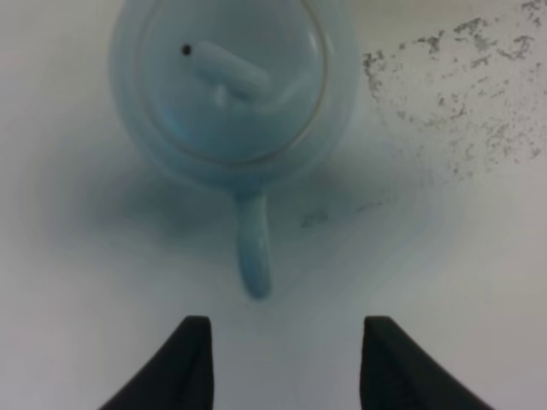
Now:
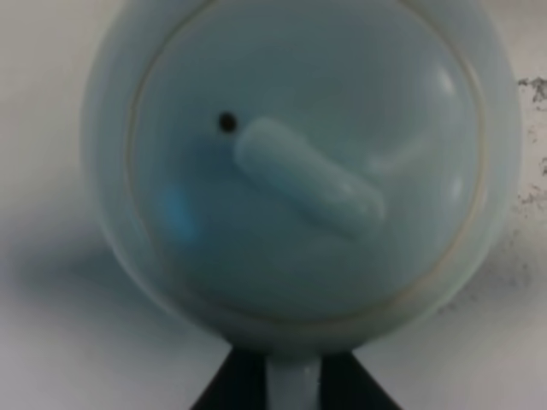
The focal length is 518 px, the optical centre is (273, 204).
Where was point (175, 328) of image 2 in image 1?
[187, 228]
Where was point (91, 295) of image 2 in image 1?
[125, 204]
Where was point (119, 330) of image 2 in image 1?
[145, 231]
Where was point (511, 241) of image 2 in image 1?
[426, 158]
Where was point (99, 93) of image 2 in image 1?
[133, 52]
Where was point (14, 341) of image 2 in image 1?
[66, 241]
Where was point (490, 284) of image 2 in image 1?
[413, 190]
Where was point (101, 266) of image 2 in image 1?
[132, 183]
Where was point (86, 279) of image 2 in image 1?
[121, 192]
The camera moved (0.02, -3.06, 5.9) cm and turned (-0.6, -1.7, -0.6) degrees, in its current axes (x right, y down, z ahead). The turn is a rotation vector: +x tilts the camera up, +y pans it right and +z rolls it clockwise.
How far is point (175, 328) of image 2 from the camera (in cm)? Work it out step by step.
In image 1: (187, 228)
Lens distortion: small
Corrected for the turn = (187, 228) rotated by (0.6, 1.7, 0.6) degrees = (203, 222)
Shift in y = 222 - 328 = -106 px
Pixels from centre = 222 - 204 = 18 px
Depth = (focal length * move down - pixels from centre * move ahead) / shift = (518 * (-3.06) - 18 * 5.9) / (-106) = (-1585.08 - 106.2) / (-106) = -1691.28 / (-106) = 16.0 cm
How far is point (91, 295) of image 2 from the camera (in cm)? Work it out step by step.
In image 1: (125, 204)
Lens distortion: small
Corrected for the turn = (125, 204) rotated by (0.6, 1.7, 0.6) degrees = (142, 197)
Shift in y = 197 - 295 = -98 px
Pixels from centre = 197 - 204 = -7 px
Depth = (focal length * move down - pixels from centre * move ahead) / shift = (518 * (-3.06) - (-7) * 5.9) / (-98) = (-1585.08 - (-41.3)) / (-98) = -1543.78 / (-98) = 15.8 cm
